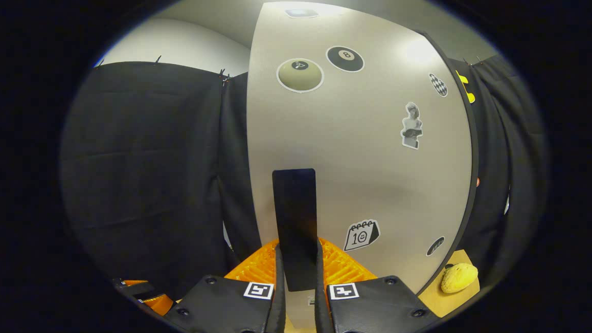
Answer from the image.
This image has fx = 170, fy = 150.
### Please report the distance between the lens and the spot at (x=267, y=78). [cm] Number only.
13.6

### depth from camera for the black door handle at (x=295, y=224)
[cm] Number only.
10.5

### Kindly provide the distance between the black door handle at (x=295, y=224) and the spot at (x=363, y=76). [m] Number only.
0.180

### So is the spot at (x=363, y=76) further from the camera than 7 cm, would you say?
yes

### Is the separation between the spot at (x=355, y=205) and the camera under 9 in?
yes

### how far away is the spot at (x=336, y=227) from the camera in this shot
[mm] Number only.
144

